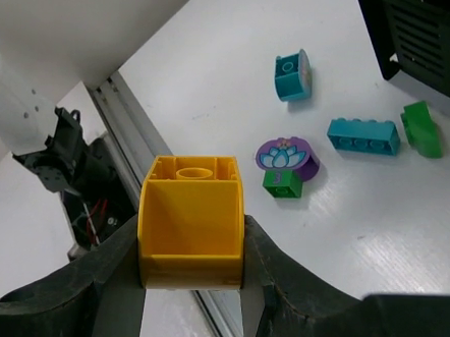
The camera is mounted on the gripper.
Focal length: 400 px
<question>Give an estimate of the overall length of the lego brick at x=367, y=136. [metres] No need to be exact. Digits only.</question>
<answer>0.07</answer>
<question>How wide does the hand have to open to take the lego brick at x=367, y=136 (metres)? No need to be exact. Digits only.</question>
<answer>0.03</answer>
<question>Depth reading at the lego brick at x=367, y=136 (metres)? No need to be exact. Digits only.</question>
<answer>0.39</answer>
